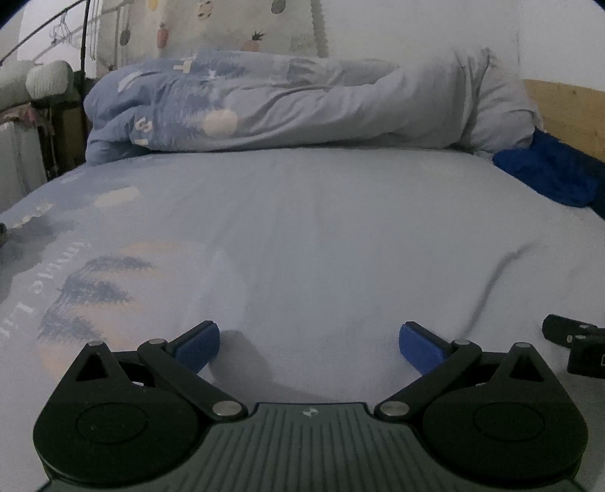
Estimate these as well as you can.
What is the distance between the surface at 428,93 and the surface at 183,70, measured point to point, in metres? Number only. 0.715
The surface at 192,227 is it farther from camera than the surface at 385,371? yes
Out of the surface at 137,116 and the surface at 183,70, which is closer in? surface at 137,116
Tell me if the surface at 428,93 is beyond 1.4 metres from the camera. no
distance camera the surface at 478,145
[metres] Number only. 0.676
